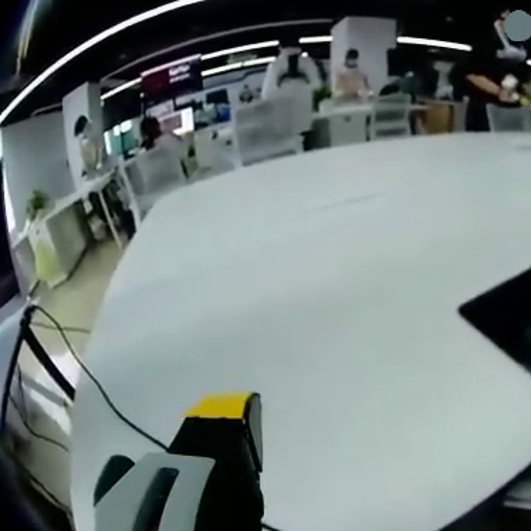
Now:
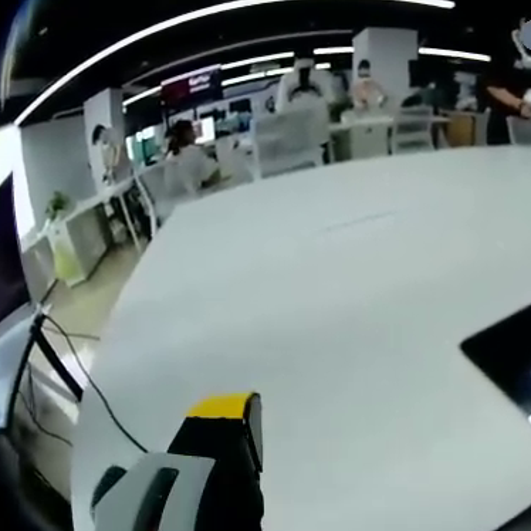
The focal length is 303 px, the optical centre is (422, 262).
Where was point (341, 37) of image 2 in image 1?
[320, 26]
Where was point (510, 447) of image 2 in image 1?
[516, 403]
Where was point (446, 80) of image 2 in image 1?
[424, 68]
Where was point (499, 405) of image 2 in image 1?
[498, 364]
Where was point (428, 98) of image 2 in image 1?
[405, 87]
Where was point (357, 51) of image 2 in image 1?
[335, 40]
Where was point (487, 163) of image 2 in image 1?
[468, 148]
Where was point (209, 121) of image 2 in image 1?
[188, 112]
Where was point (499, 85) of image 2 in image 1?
[478, 73]
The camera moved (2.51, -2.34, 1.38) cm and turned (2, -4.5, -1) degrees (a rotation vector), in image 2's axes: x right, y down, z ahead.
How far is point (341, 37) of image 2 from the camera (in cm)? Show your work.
Same point in image 1: (320, 26)
Lens distortion: too large to triangulate
Estimated depth ≈ 325.7 cm
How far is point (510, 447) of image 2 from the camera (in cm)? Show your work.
Same point in image 1: (516, 403)
Lens distortion: too large to triangulate
Estimated depth ≈ 22.1 cm
